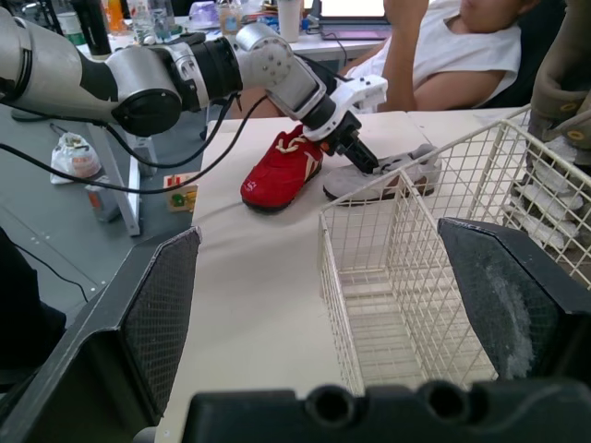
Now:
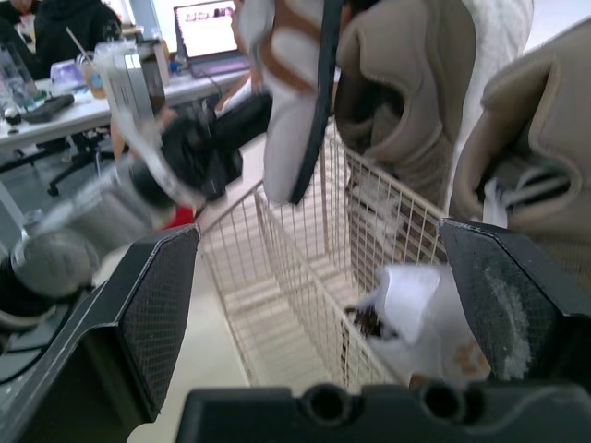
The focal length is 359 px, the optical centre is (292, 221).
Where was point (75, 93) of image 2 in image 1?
[207, 33]
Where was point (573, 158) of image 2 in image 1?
out of view
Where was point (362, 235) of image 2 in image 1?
hidden
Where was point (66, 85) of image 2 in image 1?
[201, 24]
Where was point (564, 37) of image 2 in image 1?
out of view
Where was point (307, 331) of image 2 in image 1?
[409, 338]
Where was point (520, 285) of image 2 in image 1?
on the gripper
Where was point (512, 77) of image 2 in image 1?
out of view
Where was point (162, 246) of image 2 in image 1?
on the gripper
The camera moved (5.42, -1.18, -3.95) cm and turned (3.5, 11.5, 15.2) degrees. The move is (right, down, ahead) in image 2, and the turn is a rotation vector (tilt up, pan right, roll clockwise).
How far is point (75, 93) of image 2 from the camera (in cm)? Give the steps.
Same point in image 1: (207, 33)
Lens distortion: small
With the camera's turn undone = (207, 33) rotated by (-3.5, -11.5, -15.2) degrees = (83, 85)
Parallax in x = 83 - 75 = 8 px, too small to triangulate
Depth by eye: about 129.5 cm
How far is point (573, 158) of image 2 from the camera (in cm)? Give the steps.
Same point in image 1: out of view, so can't triangulate
Depth by eye: about 11.7 cm
